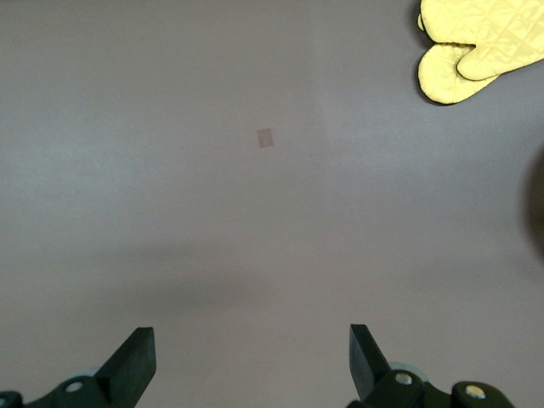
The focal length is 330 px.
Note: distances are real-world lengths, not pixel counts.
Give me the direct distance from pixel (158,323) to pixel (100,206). 22.9 centimetres
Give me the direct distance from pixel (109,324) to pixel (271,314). 29.2 centimetres
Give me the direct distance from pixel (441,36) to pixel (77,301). 75.8 centimetres
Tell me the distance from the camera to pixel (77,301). 58.5 centimetres
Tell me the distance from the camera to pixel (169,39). 55.3 centimetres
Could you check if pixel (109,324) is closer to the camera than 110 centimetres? yes
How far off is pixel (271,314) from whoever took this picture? 57.6 centimetres
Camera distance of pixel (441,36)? 51.2 centimetres
